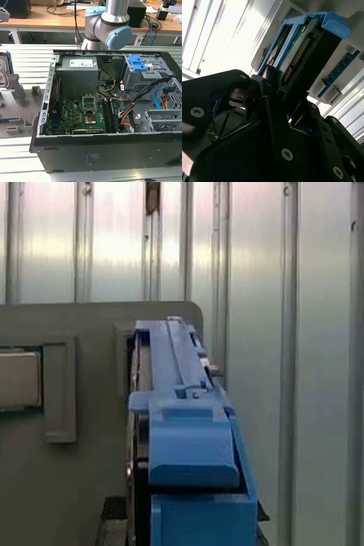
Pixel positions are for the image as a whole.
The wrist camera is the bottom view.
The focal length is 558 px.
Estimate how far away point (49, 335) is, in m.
0.307
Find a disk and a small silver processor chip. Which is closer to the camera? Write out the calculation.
Disk: at (181, 441), depth ≈ 11.1 cm
Small silver processor chip: at (9, 380), depth ≈ 30.3 cm
Depths: 11.1 < 30.3
Closer: disk
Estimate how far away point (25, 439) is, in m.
0.310
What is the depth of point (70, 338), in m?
0.306
